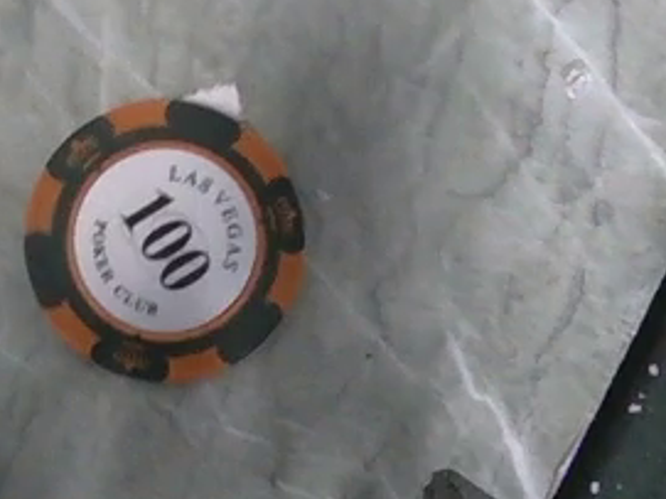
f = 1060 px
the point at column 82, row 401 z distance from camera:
5.9 in.
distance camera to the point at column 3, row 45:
5.9 in.
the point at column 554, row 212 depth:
6.5 in.
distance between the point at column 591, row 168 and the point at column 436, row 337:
1.4 in.
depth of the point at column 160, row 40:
6.1 in.
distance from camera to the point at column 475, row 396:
6.4 in.
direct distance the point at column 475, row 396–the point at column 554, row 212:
1.2 in.
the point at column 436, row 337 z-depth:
6.4 in.
